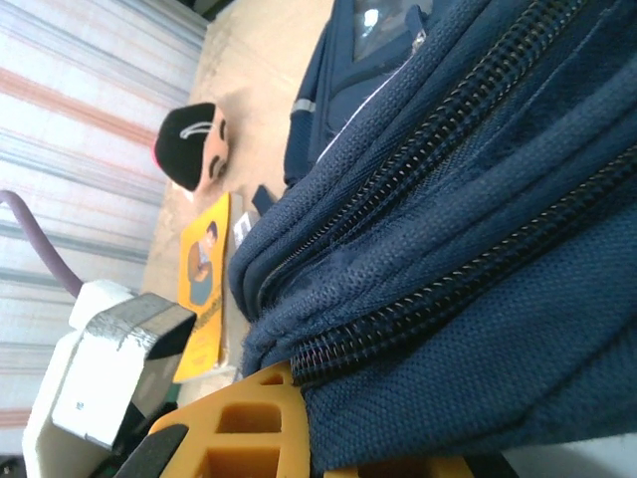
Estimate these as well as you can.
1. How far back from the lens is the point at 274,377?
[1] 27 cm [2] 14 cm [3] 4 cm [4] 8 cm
4
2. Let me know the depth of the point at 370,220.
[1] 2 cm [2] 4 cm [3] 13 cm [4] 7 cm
4
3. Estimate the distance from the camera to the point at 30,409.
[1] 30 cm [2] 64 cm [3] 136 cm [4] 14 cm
2
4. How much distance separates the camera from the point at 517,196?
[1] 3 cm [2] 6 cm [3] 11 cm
2
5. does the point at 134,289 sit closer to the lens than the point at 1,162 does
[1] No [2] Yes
1
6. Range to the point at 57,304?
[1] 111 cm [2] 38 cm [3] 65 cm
3
